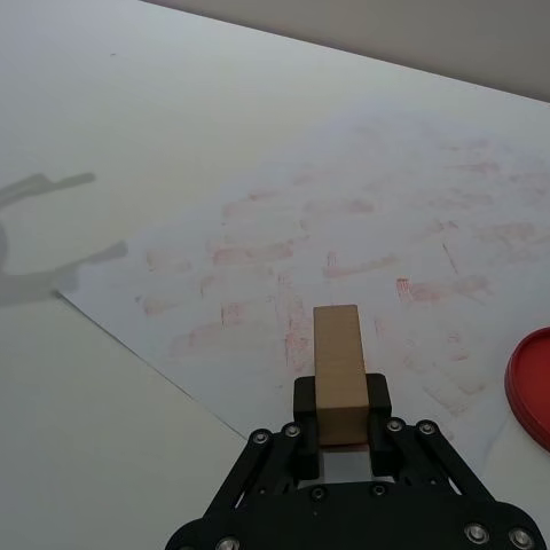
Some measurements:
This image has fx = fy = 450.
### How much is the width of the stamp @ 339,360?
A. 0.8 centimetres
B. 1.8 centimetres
B

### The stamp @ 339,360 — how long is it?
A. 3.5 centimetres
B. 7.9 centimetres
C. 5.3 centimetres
C

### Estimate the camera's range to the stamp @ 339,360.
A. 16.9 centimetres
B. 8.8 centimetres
A

